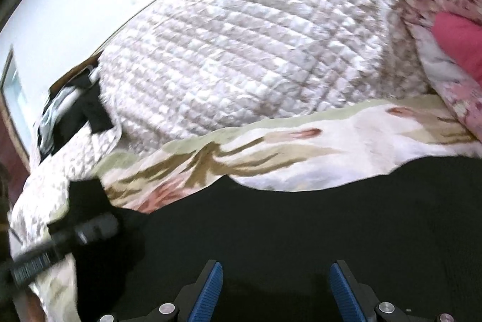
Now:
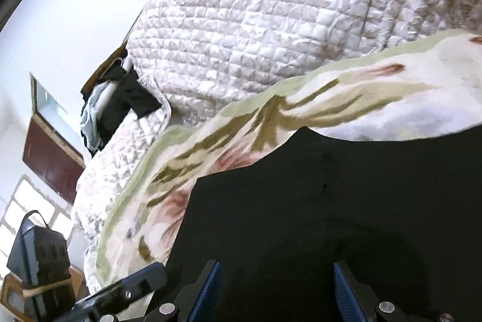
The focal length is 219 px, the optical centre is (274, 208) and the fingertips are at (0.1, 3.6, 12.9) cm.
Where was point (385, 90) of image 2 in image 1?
[296, 151]
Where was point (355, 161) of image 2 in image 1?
[261, 203]
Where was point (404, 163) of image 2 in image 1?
[290, 208]
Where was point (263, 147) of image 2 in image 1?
[194, 185]
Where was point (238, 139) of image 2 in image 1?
[174, 174]
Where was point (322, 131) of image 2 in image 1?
[241, 179]
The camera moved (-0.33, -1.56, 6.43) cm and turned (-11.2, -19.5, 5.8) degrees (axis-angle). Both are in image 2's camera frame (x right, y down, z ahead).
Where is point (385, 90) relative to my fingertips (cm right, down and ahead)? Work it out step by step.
Match in image 1: (296, 151)
Lens distortion: too large to triangulate
Depth by eye ~ 18.1 cm
Right of the camera ~ 11.5 cm
Down from the camera ~ -12.2 cm
From the fingertips = (right, down, depth) - fingertips = (11.5, -12.2, 18.1) - (0.1, 3.6, 12.9) = (11.4, -15.8, 5.2) cm
Would closing now pinch that exact spot? no
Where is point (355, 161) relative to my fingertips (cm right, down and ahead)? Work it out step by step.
Match in image 1: (261, 203)
Lens distortion: too large to triangulate
Depth by eye ~ 14.5 cm
Right of the camera ~ 5.7 cm
Down from the camera ~ -3.4 cm
From the fingertips = (right, down, depth) - fingertips = (5.7, -3.4, 14.5) - (0.1, 3.6, 12.9) = (5.6, -7.0, 1.6) cm
Would closing now pinch that exact spot? no
